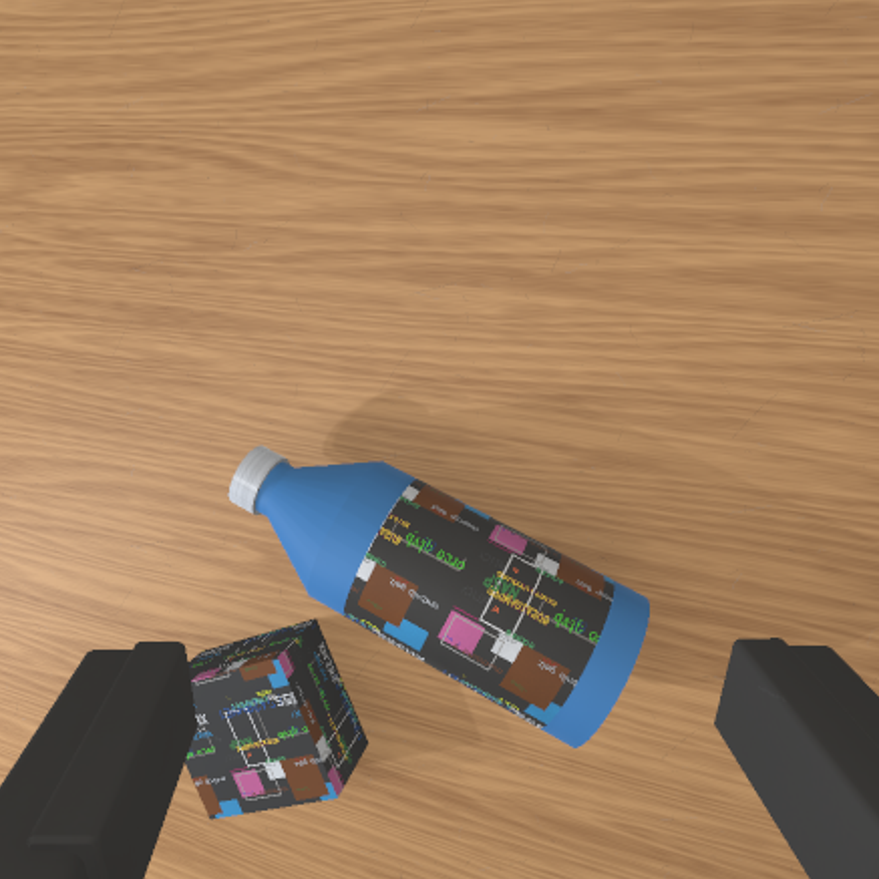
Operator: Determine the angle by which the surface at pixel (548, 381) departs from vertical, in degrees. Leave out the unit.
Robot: 90
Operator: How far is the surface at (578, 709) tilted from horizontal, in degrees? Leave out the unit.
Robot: 7
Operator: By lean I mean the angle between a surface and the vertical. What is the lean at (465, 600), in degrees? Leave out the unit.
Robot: 69
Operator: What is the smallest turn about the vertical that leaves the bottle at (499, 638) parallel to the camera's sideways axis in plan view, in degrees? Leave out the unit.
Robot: 25
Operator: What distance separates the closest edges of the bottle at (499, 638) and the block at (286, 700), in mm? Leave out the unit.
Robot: 37
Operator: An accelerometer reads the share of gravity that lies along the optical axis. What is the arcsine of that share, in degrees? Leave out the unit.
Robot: 74
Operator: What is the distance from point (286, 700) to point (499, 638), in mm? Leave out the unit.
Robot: 121
